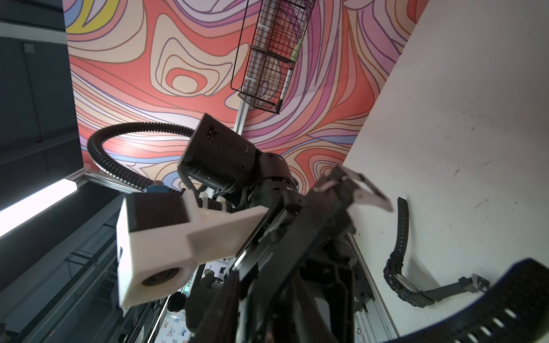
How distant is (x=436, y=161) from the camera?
32.8 centimetres

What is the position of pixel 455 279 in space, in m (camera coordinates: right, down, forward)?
(0.256, 0.136, 0.258)

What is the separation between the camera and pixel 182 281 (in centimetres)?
10.2

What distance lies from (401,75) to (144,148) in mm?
860

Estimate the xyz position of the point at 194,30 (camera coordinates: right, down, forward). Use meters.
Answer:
(-0.208, -0.389, 0.567)

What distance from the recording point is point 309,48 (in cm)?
57.4

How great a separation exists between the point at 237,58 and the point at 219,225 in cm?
59.4

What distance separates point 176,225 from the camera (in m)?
0.103

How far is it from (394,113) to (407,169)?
0.156 metres

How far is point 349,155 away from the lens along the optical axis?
0.628 m

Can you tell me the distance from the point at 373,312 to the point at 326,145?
475 millimetres

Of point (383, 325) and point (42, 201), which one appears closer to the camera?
point (383, 325)

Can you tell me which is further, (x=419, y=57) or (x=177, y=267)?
(x=419, y=57)

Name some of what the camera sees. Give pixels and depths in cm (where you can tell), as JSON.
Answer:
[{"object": "ribbed black hose", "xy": [95, 152]}, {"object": "metal buckle", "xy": [481, 283], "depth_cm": 22.8}, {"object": "patterned wall", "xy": [149, 75], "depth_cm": 62.7}, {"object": "white worktop", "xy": [475, 104], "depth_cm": 29.2}, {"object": "wire basket", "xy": [270, 60]}]

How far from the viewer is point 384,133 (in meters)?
0.483

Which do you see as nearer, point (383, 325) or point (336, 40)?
point (383, 325)

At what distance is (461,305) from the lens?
0.244 meters

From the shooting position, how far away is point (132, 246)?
0.088 meters
